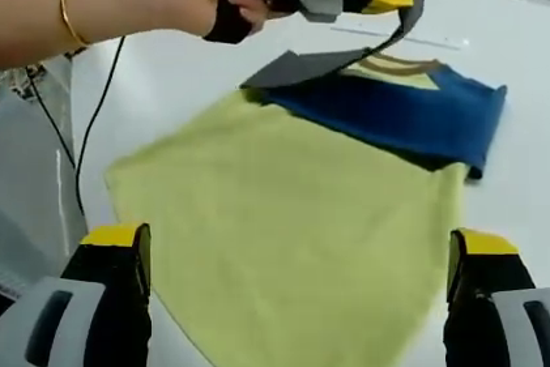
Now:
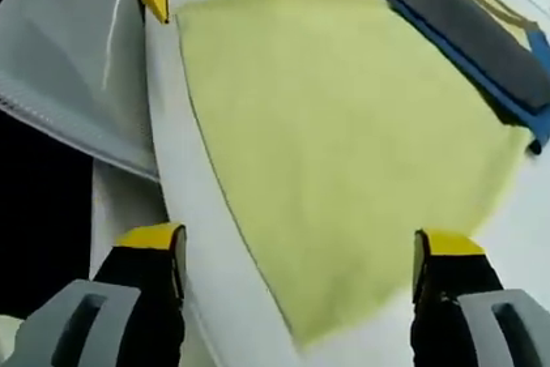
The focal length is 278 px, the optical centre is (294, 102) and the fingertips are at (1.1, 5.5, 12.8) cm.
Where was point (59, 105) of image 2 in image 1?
[17, 274]
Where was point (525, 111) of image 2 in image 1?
[451, 148]
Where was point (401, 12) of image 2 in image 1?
[302, 114]
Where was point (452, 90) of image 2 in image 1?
[371, 165]
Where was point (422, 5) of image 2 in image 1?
[320, 100]
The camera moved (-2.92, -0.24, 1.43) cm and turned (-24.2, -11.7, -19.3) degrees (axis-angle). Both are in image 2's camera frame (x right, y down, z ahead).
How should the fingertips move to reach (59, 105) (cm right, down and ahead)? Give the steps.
Match in image 1: (17, 274)
Lens distortion: too large to triangulate
Depth by eye ≈ 14.1 cm
Right of the camera ≈ -16.3 cm
Down from the camera ≈ 0.1 cm
From the fingertips = (right, down, depth) − fingertips = (-16.3, 0.1, 14.1) − (1.1, 5.5, 12.8) = (-17.4, -5.4, 1.3) cm
If I closed now, would that point be between the fingertips? no
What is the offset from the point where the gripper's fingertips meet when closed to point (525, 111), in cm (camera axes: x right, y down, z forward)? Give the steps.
Match in image 1: (451, 148)
Lens distortion: too large to triangulate
Depth by eye ≈ 18.7 cm
Right of the camera ≈ 21.0 cm
Down from the camera ≈ 0.8 cm
From the fingertips = (right, down, depth) − fingertips = (21.0, 0.8, 18.7) − (1.1, 5.5, 12.8) = (19.9, -4.7, 5.9) cm
If I closed now, would that point be between the fingertips? no
